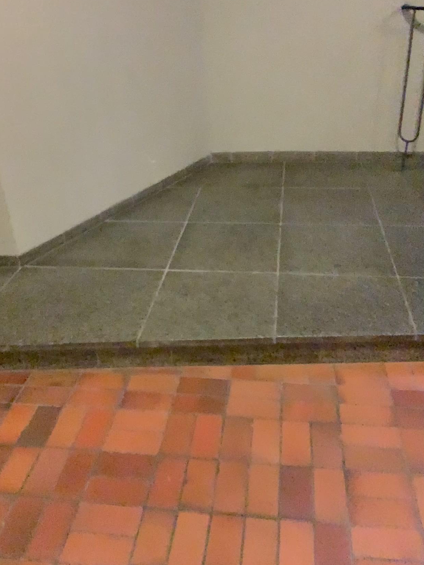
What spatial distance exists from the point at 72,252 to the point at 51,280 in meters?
0.30

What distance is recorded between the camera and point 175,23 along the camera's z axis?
3439mm

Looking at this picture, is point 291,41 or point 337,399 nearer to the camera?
point 337,399

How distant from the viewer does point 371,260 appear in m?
2.68

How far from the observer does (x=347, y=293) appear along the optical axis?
7.96 feet

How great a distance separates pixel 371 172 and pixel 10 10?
2452 mm

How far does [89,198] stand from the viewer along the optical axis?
3.12 metres

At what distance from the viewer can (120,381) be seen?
222 cm

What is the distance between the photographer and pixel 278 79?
3842mm

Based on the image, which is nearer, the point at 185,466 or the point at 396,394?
the point at 185,466

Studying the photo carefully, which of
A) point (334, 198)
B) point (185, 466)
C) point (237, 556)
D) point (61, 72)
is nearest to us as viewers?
point (237, 556)

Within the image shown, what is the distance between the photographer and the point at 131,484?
178 cm

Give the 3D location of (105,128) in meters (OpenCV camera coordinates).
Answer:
(-0.60, -0.86, 3.09)

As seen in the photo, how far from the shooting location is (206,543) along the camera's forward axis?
1.59 m

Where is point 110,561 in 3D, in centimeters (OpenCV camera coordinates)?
(-28, 78, 156)

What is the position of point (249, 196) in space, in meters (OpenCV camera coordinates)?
(0.24, -0.55, 3.49)

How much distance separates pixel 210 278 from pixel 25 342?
2.86ft

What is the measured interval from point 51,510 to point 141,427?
0.41m

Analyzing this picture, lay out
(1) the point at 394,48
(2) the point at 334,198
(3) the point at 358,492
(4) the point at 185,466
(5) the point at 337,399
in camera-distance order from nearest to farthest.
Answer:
(3) the point at 358,492, (4) the point at 185,466, (5) the point at 337,399, (2) the point at 334,198, (1) the point at 394,48

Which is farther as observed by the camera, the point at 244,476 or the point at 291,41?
the point at 291,41

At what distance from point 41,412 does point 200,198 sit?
6.04ft

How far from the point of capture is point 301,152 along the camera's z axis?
13.4 feet

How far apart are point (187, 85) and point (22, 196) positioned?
5.11 ft
